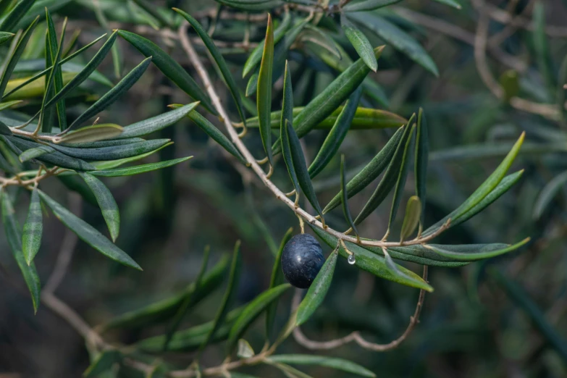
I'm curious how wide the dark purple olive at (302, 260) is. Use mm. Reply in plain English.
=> Edge to edge, the dark purple olive at (302, 260) spans 14 mm.
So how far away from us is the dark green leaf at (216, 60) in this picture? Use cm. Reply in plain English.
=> From where the picture was taken, the dark green leaf at (216, 60) is about 31.7 cm away.
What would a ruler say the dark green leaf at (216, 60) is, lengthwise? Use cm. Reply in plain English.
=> At its longest, the dark green leaf at (216, 60) measures roughly 5.0 cm.
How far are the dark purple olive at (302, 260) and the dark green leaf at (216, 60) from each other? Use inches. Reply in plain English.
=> Straight-line distance, the dark purple olive at (302, 260) to the dark green leaf at (216, 60): 3.3 in.
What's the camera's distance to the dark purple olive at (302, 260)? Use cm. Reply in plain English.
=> Seen from the camera, the dark purple olive at (302, 260) lies at a depth of 29.1 cm.
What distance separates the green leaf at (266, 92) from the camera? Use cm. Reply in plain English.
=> The camera is separated from the green leaf at (266, 92) by 29.2 cm.
